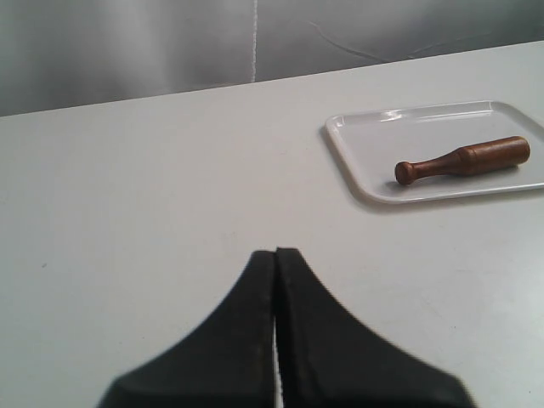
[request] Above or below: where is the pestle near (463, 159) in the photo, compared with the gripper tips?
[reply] above
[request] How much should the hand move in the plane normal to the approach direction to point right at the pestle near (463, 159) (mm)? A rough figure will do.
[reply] right: 182 / down: 45
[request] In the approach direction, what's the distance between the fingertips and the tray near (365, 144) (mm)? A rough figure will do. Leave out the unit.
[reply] 360
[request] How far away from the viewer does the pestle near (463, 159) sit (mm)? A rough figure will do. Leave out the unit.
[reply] 400
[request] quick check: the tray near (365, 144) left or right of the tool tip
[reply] right
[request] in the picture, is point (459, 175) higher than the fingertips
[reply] yes
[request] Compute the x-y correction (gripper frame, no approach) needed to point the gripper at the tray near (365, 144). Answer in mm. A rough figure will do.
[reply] right: 106 / down: 51
